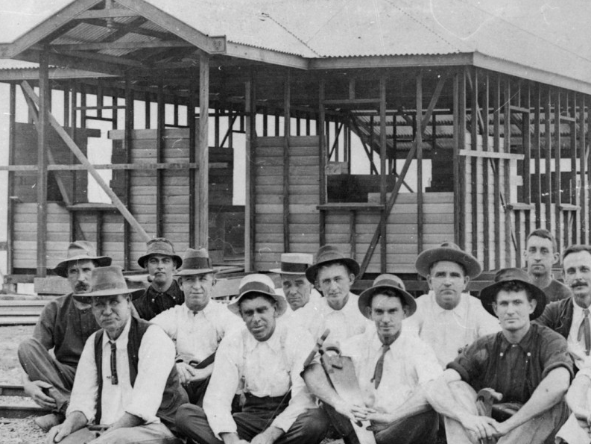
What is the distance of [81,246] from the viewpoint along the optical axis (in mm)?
7704

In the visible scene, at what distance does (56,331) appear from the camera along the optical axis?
7193mm

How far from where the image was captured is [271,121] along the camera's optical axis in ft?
85.4

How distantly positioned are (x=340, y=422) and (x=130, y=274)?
5.66m

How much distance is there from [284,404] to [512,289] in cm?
193

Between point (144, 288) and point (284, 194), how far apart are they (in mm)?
4397

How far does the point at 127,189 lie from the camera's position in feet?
40.6

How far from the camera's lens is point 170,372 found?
6.01 metres

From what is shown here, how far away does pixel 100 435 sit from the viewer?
18.7 feet

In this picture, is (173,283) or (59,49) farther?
(59,49)

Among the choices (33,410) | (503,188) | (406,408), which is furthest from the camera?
(503,188)

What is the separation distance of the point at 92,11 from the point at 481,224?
602cm

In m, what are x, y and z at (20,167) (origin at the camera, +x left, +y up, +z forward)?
(3.98, 0.79, 11.98)

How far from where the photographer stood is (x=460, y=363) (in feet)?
17.5

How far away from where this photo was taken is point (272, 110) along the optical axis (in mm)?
17064

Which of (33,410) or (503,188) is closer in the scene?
(33,410)

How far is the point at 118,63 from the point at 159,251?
17.0 ft

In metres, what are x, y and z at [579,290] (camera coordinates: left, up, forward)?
(-2.15, -0.52, 6.01)

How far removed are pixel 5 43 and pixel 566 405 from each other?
836 cm

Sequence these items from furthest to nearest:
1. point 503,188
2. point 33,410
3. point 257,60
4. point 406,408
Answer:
point 503,188, point 257,60, point 33,410, point 406,408

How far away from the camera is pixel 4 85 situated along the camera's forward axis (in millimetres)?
13433

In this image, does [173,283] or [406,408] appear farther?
[173,283]

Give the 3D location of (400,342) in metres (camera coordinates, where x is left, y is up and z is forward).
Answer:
(-0.77, -0.88, 5.85)
